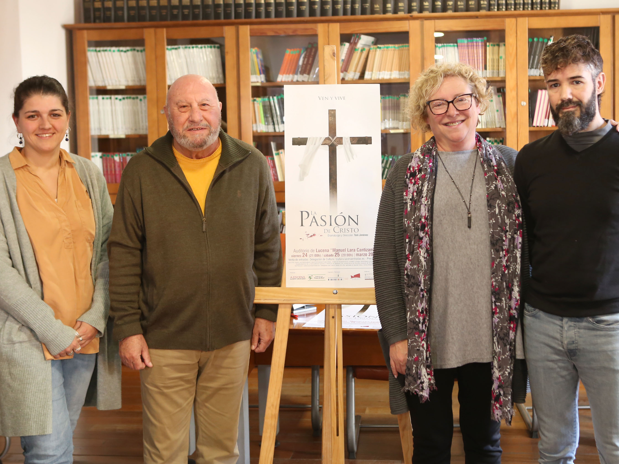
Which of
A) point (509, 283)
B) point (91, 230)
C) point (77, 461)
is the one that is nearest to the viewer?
point (509, 283)

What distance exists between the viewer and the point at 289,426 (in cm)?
308

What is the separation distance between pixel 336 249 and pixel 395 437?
1.35 metres

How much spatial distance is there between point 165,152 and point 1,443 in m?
1.93

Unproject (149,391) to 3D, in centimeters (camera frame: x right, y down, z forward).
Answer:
(-51, 51, 191)

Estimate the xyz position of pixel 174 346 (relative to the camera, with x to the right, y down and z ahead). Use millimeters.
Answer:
(-423, 359, 1865)

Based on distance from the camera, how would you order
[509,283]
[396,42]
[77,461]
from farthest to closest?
[396,42], [77,461], [509,283]

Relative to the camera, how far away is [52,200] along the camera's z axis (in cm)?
192

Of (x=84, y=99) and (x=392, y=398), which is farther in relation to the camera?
(x=84, y=99)

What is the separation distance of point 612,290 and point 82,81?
3.68 meters

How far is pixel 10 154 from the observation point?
1915 mm

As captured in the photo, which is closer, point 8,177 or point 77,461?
point 8,177

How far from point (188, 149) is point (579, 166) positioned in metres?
1.16

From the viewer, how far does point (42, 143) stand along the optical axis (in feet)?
6.18

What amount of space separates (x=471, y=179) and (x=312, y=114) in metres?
0.59

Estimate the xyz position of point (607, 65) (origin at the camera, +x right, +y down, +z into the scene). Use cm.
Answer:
(194, -108, 381)

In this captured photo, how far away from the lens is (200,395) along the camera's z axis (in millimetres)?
1968

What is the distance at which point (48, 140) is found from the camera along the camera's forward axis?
6.21 ft

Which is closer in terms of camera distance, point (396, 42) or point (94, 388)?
point (94, 388)

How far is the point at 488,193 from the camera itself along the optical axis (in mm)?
1678

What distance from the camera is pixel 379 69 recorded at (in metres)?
3.96

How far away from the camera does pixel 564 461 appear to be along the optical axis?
5.56 feet

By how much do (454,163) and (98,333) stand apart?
1.26 m
